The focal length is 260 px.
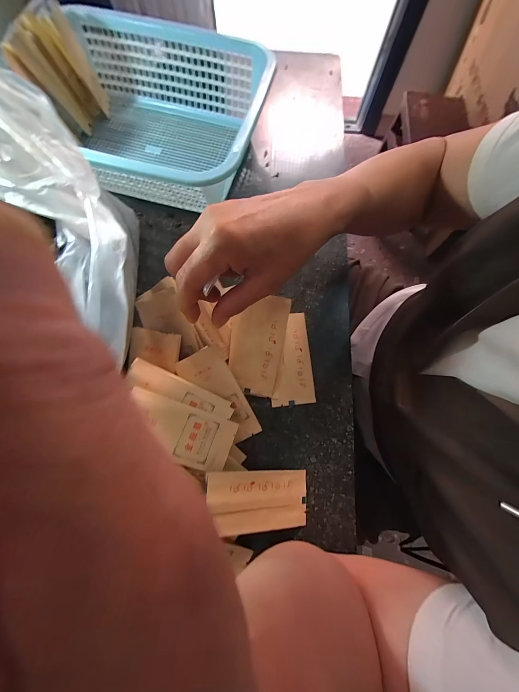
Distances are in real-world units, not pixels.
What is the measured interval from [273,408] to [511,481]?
0.647 feet

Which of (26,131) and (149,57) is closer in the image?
(26,131)

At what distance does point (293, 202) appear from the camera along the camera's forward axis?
18.6 centimetres

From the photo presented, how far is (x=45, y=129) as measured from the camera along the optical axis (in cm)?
18.9

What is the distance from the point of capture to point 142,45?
374mm

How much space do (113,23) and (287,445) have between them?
0.618m

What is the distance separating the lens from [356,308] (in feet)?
1.406

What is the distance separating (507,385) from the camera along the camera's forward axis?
0.551ft

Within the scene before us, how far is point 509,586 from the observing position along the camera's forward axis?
0.138 metres

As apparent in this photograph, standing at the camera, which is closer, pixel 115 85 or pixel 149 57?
pixel 149 57

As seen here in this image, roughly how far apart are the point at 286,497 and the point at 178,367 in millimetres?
173

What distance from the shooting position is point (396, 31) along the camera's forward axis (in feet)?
4.091

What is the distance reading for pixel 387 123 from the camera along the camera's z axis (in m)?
1.441

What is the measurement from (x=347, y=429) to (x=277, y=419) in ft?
0.262

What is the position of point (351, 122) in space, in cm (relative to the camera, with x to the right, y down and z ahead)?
(52.4, -127.4, 146.2)

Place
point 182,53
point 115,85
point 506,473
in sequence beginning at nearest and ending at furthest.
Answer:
point 506,473 < point 182,53 < point 115,85

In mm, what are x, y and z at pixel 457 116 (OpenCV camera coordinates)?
(872, -1011, 1129)

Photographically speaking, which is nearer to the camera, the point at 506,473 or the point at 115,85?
the point at 506,473

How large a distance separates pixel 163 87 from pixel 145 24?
0.209ft

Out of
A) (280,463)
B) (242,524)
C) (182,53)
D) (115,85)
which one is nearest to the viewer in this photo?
(242,524)

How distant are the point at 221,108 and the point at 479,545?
1.956 ft

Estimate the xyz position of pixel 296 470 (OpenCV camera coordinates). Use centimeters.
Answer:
(4.0, 13.4, 27.4)

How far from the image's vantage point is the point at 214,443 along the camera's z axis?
257mm
